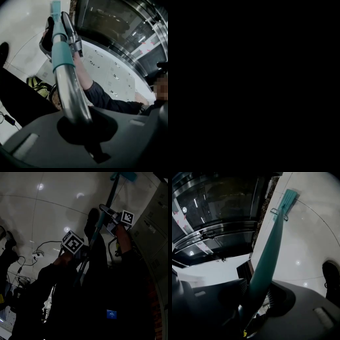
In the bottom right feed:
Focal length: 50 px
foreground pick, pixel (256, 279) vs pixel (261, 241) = pixel (256, 279)
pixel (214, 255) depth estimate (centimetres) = 126.7
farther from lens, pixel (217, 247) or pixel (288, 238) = pixel (217, 247)
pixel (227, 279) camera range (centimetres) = 240.9
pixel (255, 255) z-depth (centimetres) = 141.5
